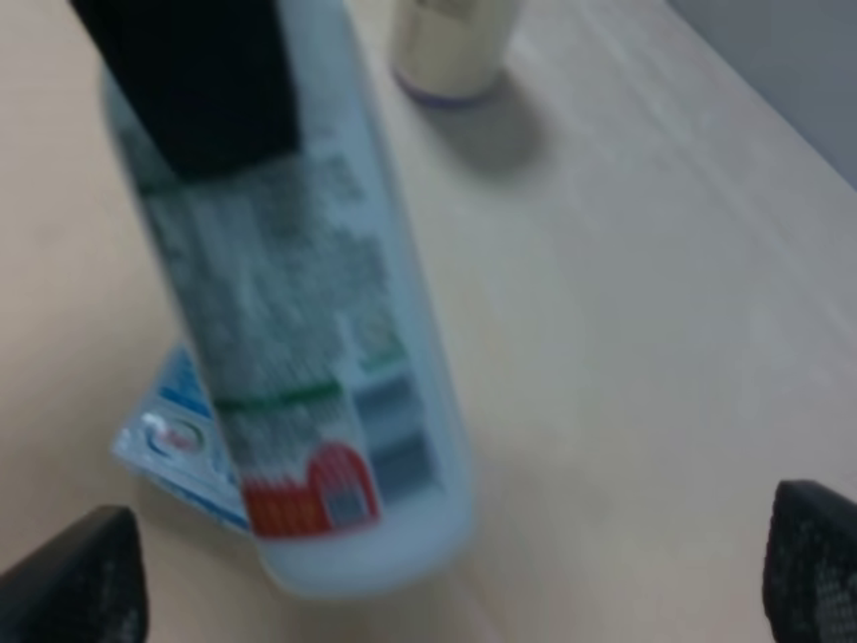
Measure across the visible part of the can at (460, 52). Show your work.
Physical size: about 6.7 cm
Edges: (390, 52), (505, 52)
Size in pixels = 505 - 390 = 115 px
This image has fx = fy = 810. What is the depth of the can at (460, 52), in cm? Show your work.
Distance from the camera = focal length * physical size / size in pixels = 810 * 6.7 / 115 = 47.2 cm
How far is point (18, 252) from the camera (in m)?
0.401
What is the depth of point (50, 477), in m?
0.360
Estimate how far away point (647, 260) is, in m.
0.461
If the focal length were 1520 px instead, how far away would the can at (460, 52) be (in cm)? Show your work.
Distance from the camera = focal length * physical size / size in pixels = 1520 * 6.7 / 115 = 88.6 cm
